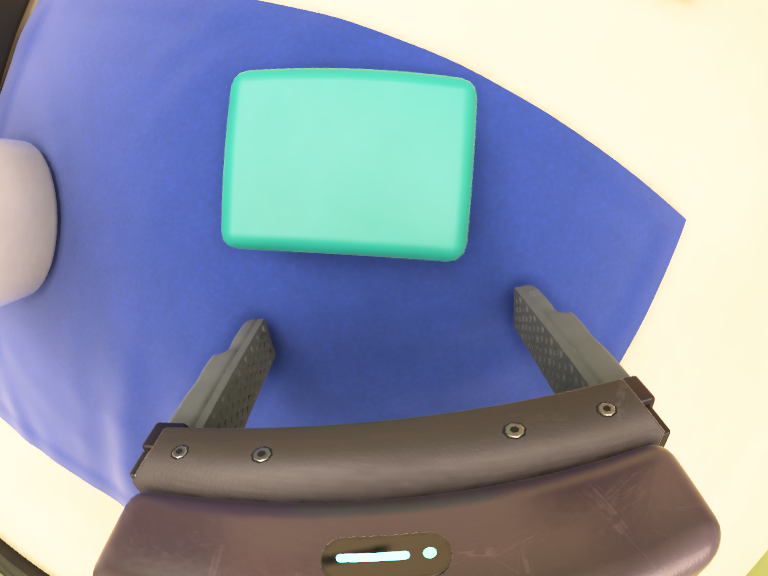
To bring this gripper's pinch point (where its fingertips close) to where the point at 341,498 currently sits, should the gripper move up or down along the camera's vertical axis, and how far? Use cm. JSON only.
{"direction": "down", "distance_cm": 2.1}

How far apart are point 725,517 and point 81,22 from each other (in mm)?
672

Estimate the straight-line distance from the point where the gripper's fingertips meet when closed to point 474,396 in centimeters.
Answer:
5.6

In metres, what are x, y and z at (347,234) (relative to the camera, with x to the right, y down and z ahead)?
(-0.011, -0.016, 0.110)

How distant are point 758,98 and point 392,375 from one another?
30.5 centimetres

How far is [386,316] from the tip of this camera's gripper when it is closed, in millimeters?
4

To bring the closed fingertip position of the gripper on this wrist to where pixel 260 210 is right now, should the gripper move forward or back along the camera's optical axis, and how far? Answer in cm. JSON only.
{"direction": "back", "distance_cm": 5.5}

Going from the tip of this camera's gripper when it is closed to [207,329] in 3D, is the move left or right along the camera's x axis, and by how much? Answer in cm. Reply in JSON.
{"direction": "left", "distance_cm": 8.7}

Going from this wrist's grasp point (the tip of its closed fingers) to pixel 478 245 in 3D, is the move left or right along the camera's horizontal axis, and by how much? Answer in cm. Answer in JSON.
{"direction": "right", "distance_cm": 3.8}

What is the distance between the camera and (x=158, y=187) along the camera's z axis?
5.88 inches

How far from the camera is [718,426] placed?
0.191 m

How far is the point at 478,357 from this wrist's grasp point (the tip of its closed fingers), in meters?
0.045

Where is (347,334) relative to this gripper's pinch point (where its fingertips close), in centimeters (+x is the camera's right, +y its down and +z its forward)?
(-1.9, 0.5, 0.2)

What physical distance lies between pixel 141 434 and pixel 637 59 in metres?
0.347

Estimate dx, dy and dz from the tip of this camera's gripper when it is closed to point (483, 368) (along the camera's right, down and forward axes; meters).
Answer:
(0.044, 0.022, 0.006)

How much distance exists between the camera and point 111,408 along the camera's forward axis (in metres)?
0.173

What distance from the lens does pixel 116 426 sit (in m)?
0.174

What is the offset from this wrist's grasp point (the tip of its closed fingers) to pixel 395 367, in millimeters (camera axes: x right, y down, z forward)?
(2, 21, 6)

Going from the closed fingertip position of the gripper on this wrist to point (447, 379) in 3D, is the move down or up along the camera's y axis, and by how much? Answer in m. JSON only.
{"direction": "down", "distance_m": 0.027}

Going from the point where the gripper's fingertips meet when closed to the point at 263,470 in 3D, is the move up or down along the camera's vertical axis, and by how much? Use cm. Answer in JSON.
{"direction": "down", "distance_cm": 2.0}
